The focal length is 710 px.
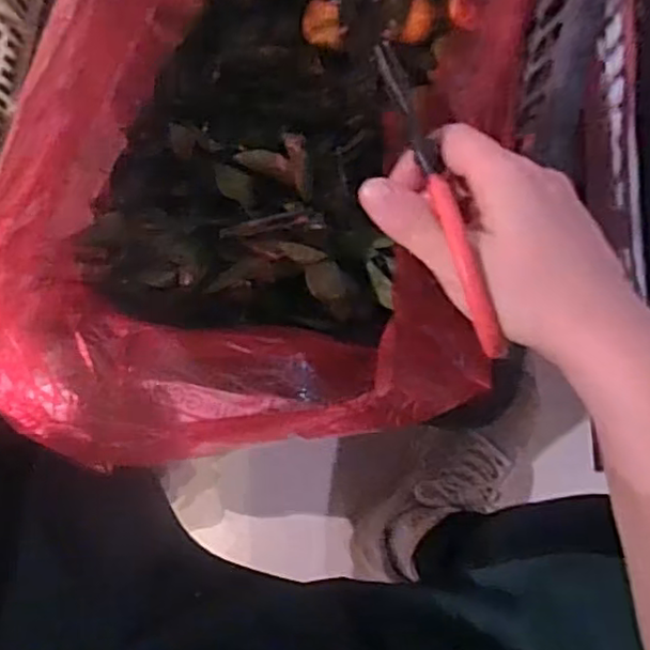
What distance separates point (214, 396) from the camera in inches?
18.56

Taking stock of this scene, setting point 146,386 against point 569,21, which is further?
point 569,21

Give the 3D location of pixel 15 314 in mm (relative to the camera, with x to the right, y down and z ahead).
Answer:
(-194, -7, 415)

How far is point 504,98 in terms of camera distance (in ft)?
1.970

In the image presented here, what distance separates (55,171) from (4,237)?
5.4 cm

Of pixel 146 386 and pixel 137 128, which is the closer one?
pixel 146 386

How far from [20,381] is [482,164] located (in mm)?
289

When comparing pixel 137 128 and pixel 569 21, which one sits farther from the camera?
pixel 137 128

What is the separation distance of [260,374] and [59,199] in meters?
0.178

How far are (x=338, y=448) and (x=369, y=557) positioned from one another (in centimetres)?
12.0

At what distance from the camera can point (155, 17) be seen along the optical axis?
46.1cm

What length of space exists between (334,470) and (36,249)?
1.520ft

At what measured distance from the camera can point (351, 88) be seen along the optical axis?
2.289 feet

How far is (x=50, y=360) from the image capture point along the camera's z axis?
45.7 centimetres

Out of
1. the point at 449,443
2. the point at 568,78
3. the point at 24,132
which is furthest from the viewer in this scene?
the point at 449,443

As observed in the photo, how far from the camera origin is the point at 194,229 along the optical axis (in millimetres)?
639

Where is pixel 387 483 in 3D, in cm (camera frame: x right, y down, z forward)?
(6.0, 17.2, 78.0)

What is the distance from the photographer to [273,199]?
0.656 m

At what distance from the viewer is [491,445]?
2.517 ft

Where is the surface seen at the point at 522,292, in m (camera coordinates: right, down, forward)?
(0.079, -0.013, 0.325)

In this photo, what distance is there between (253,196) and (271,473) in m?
0.320

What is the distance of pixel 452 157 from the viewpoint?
353 millimetres

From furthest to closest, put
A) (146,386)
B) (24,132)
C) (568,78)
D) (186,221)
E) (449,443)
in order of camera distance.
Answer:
(449,443), (186,221), (568,78), (146,386), (24,132)
